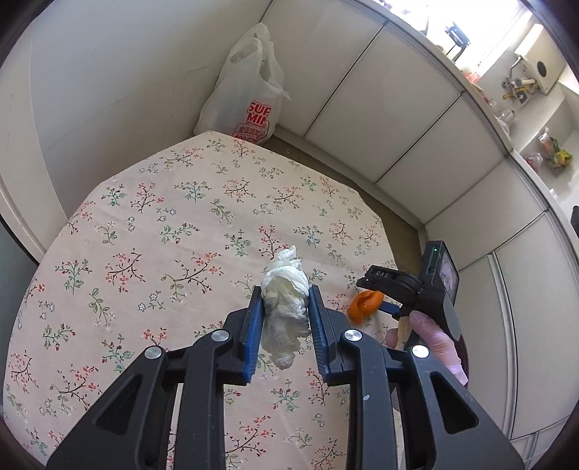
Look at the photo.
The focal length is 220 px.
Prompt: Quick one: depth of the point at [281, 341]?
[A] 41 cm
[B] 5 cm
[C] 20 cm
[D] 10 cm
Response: [D] 10 cm

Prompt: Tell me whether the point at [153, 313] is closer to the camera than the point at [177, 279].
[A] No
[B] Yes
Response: [B] Yes

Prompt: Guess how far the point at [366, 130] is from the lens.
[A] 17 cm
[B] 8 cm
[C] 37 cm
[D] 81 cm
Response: [D] 81 cm

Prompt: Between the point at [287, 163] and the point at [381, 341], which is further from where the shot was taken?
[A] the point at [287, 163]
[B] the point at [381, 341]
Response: [A] the point at [287, 163]

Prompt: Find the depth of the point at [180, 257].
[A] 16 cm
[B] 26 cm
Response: [B] 26 cm

